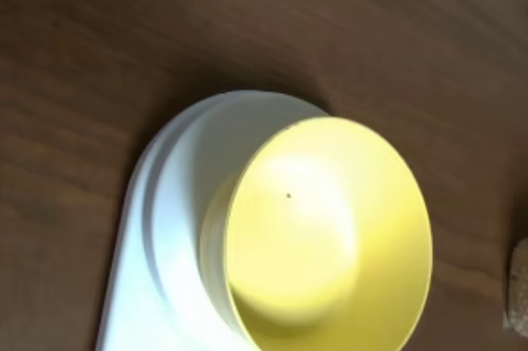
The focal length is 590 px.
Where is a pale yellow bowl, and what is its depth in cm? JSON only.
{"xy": [316, 227], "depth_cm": 30.5}
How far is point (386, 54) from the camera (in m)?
0.399
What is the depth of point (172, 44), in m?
0.307
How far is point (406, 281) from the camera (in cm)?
29.3
